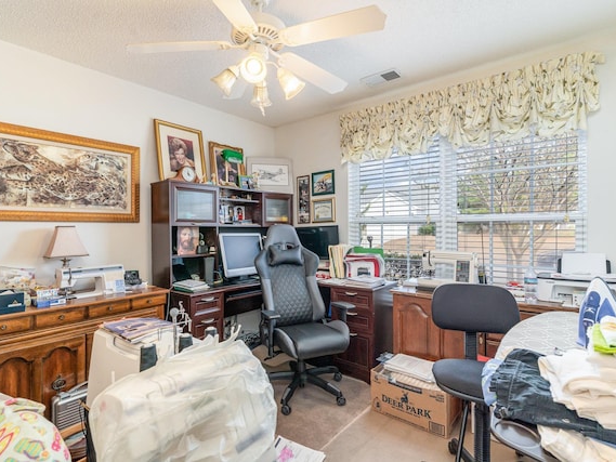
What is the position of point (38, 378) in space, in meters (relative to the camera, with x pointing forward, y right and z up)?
(1.98, -1.67, -0.91)

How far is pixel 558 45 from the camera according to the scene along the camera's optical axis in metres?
2.44

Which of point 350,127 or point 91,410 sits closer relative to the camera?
point 91,410

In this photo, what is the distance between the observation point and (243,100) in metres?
3.32

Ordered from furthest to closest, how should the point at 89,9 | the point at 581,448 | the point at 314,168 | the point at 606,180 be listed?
the point at 314,168 > the point at 606,180 > the point at 89,9 > the point at 581,448

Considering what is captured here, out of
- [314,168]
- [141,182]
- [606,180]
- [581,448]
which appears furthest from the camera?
[314,168]

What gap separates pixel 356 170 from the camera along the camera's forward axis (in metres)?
3.59

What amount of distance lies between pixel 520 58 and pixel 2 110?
150 inches

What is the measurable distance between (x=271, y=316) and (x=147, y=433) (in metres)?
1.75

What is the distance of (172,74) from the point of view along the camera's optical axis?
272 centimetres

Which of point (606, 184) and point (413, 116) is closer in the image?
point (606, 184)

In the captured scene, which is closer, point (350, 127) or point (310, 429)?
point (310, 429)

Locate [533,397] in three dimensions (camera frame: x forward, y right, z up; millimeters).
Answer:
(787, 523, -388)

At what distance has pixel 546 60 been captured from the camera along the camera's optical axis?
8.20 ft

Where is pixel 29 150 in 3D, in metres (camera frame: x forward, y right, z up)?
(2.33, -2.03, 0.58)

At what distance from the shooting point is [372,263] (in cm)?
315

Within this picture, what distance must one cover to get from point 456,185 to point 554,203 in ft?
2.37

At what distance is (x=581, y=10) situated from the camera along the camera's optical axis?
203 cm

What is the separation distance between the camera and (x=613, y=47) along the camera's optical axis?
2306mm

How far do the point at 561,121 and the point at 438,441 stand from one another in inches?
92.5

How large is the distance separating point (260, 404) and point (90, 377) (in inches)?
31.6

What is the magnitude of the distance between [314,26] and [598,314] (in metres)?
1.59

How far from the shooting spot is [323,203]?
3.78 meters
